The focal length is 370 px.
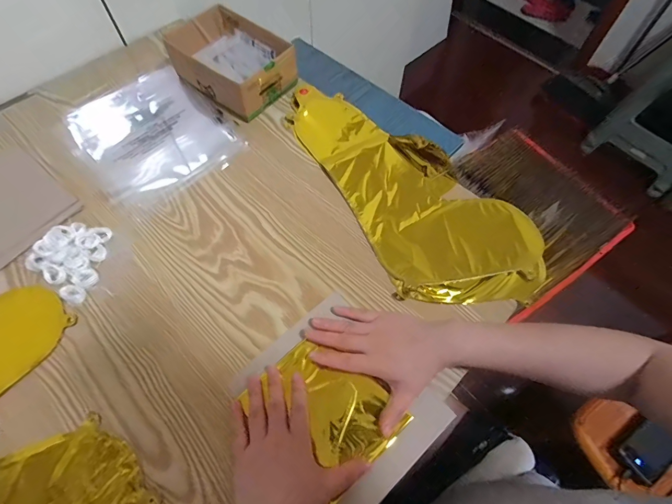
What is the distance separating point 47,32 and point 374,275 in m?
0.698

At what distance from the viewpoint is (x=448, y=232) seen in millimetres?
500

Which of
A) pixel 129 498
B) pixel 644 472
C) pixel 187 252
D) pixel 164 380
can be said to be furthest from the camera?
pixel 644 472

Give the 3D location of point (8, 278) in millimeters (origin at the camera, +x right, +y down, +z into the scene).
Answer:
(-424, 35, 475)

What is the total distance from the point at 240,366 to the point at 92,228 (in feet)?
0.915

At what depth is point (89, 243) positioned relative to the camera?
1.583 feet

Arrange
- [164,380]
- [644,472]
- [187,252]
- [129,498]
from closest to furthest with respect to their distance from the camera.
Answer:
[129,498], [164,380], [187,252], [644,472]

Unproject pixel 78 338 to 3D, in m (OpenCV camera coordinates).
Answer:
(-0.308, 0.103, 0.438)

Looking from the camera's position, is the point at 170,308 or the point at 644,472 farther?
the point at 644,472

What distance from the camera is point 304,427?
38.0cm

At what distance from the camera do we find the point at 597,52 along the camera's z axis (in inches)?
69.17

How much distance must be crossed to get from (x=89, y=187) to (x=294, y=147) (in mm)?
309

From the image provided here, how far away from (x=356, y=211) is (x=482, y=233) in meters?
0.175

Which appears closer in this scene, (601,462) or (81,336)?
(81,336)

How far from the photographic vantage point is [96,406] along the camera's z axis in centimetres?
40.0

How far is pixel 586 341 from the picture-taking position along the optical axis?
1.239ft

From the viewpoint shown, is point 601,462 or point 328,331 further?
point 601,462

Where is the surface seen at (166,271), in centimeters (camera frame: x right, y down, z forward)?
(-21.9, 2.5, 47.6)

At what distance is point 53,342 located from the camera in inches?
17.05

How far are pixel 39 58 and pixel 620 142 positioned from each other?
208.9 centimetres

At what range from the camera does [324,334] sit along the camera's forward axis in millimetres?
426

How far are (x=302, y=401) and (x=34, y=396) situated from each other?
0.973 ft

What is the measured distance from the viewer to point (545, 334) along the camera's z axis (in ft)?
1.278
